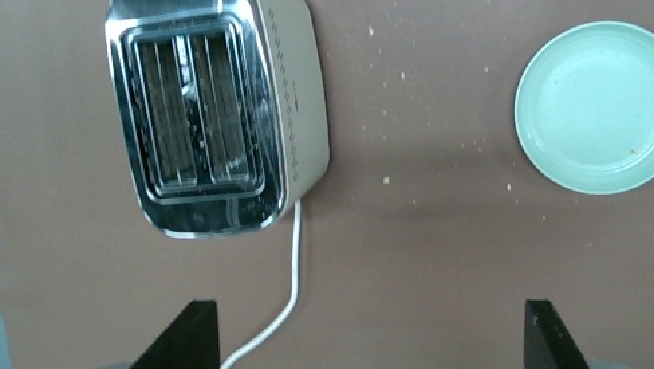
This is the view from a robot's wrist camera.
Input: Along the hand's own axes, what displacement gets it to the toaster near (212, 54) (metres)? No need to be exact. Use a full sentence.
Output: In the tool frame, the toaster near (212, 54) is offset from the fingertips by 0.18 meters to the left, 0.09 meters up and 0.35 meters forward.
